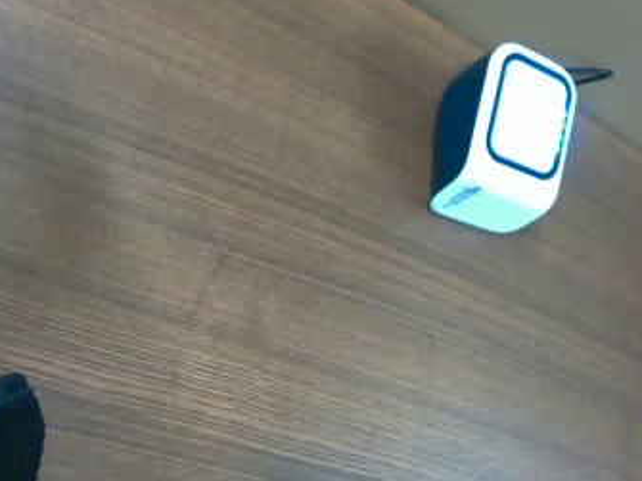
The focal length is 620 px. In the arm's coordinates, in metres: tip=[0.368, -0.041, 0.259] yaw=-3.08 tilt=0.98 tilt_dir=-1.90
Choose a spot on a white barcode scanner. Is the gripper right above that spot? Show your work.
White barcode scanner: at (510, 98)
Going straight down, the gripper lands at: (78, 444)
Offset right in the image ≈ 0.243 m
Offset up in the image ≈ 0.238 m
Image right, in the arm's axes = (cos(yaw), sin(yaw)) = (cos(-3.08), sin(-3.08)) = (-0.998, -0.062)
Image up, in the arm's axes = (-sin(yaw), cos(yaw)) = (0.062, -0.998)
Move = offset right * image right + offset up * image up = 0.243 * (-0.998, -0.062) + 0.238 * (0.062, -0.998) = (-0.228, -0.253) m
New position = tip + move = (0.368, -0.041) + (-0.228, -0.253) = (0.140, -0.294) m
Length of the move = sqrt((-0.228)^2 + (-0.253)^2) = 0.341 m
Lined up (within 0.02 m)? 0.341 >= 0.02, so no
